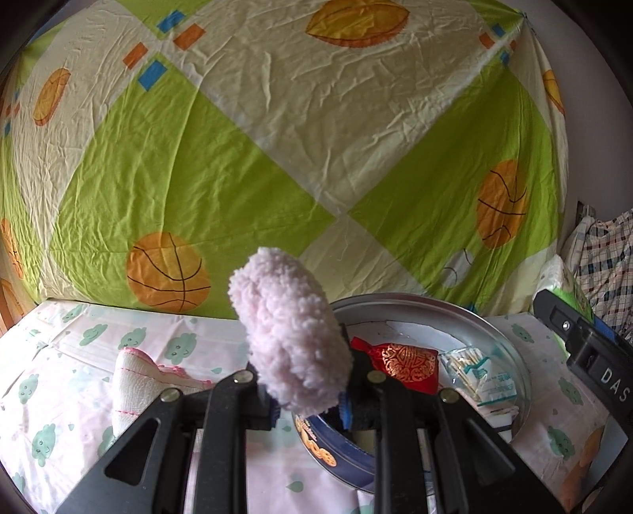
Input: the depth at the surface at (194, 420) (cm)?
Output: About 6.5 cm
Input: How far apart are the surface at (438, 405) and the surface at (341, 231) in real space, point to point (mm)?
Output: About 270 mm
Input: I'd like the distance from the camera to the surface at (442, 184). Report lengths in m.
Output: About 0.302 m
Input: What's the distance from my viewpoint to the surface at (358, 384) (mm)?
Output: About 78 mm
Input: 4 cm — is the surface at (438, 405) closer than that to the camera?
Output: Nope
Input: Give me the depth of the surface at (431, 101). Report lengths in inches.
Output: About 9.2 in
